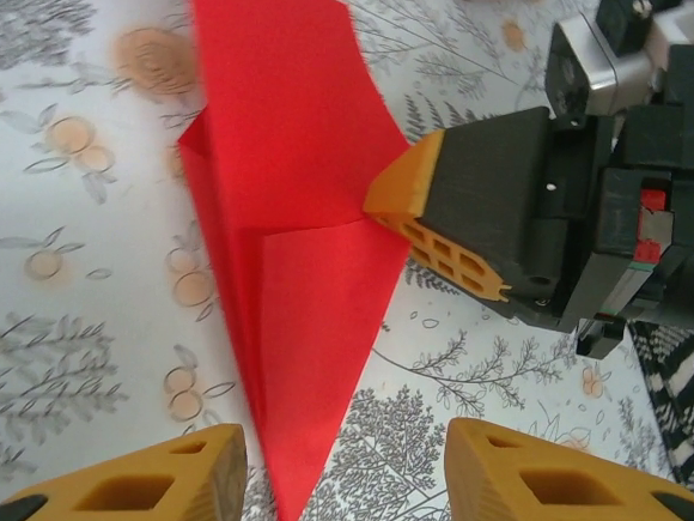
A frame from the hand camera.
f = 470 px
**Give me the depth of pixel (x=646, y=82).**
Approx. 0.173 meters.

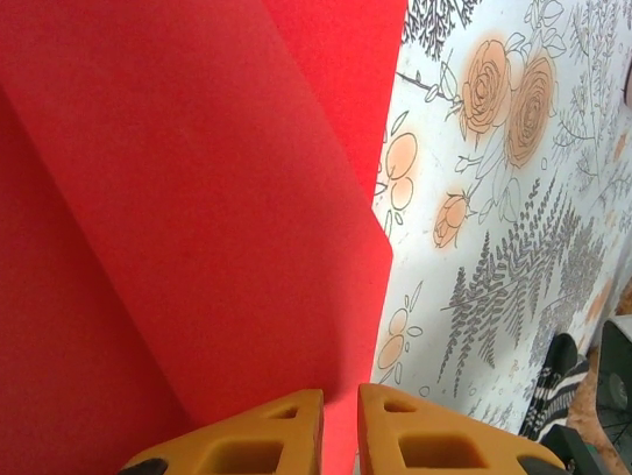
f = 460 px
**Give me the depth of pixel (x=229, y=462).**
Approx. 0.073 meters.

